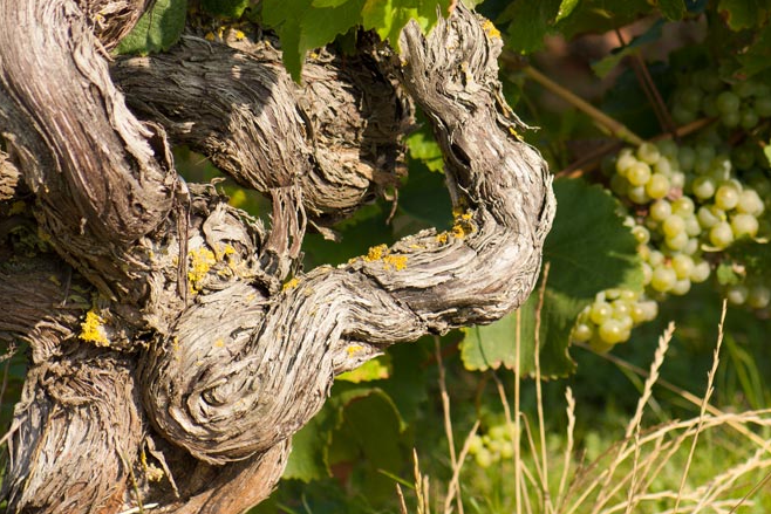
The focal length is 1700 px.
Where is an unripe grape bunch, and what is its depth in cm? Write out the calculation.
Pixel: (709, 214)
Endpoints: (627, 338), (742, 83)
Span in the image = sqrt((742 - 627)^2 + (338 - 83)^2) = 280 px
Actual span: about 16.0 cm
Distance from the camera = focal length * actual span / span in the image = 1700 * 16.0 / 280 = 97.1 cm
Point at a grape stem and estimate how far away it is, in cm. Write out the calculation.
Pixel: (582, 107)
Endpoints: (522, 67), (641, 143)
Span in the image = sqrt((641 - 522)^2 + (143 - 67)^2) = 141 px
Actual span: about 8.0 cm
Distance from the camera = focal length * actual span / span in the image = 1700 * 8.0 / 141 = 96.5 cm
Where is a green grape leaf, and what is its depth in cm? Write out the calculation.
Pixel: (567, 280)
Endpoints: (506, 367), (616, 203)
Span in the image = sqrt((616 - 506)^2 + (367 - 203)^2) = 197 px
Actual span: about 10.7 cm
Distance from the camera = focal length * actual span / span in the image = 1700 * 10.7 / 197 = 92.3 cm
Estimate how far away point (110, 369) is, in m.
0.728
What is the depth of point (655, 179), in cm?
94.7
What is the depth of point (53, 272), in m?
0.726
